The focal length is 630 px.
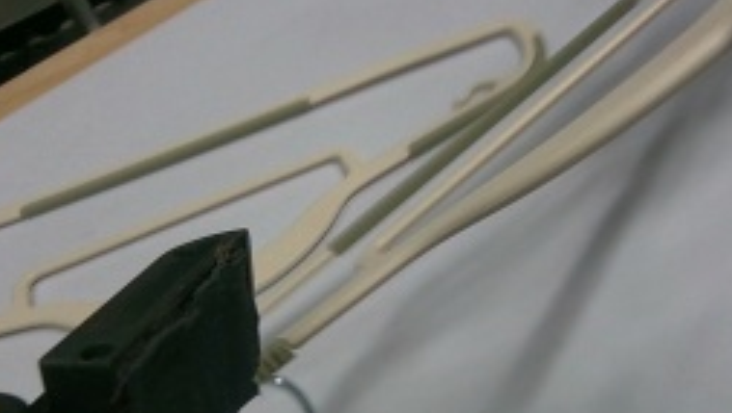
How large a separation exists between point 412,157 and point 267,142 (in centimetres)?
8.0

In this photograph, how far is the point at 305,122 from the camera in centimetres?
34.1

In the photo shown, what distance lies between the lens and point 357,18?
0.426 meters

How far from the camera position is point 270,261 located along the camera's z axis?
263 millimetres

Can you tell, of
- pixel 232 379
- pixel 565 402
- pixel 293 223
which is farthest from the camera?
pixel 293 223

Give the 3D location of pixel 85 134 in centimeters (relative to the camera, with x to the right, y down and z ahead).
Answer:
(-15.6, -4.0, 37.7)

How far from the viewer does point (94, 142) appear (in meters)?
0.368

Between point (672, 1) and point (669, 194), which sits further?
point (672, 1)

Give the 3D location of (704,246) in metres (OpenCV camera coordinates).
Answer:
(0.127, 0.015, 0.222)

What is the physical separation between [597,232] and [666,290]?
3.7 centimetres

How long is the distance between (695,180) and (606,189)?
0.122 ft

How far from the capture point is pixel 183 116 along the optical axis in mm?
371

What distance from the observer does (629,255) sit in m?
0.227

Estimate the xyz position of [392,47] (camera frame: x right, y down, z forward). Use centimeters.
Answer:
(1.7, -9.5, 38.6)

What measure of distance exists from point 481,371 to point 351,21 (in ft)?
0.934

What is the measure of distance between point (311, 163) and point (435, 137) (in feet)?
0.200

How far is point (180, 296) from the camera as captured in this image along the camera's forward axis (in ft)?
0.274

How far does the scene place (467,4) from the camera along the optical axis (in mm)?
410

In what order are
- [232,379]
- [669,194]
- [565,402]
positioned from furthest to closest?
[669,194]
[565,402]
[232,379]

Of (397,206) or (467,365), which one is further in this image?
(397,206)

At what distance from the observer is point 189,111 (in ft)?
1.232

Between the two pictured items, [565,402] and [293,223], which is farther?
[293,223]

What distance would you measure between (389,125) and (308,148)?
0.042 meters
